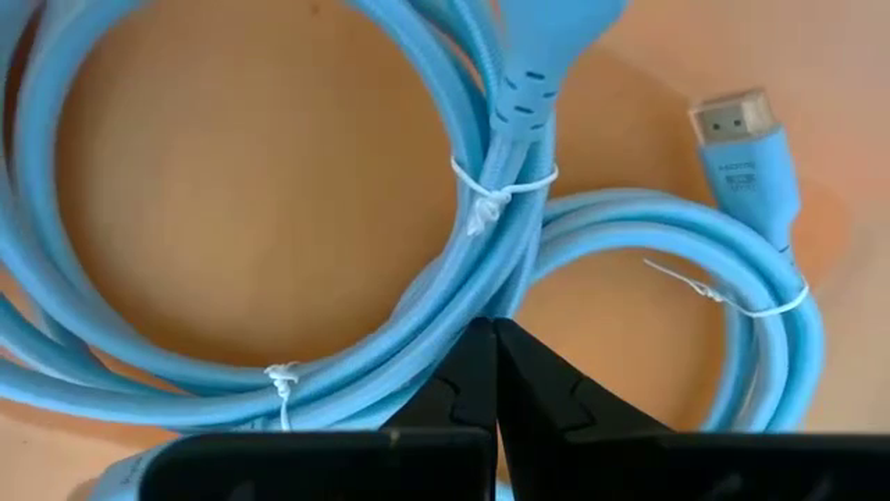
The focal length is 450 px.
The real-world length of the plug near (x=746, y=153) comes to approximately 4 cm.
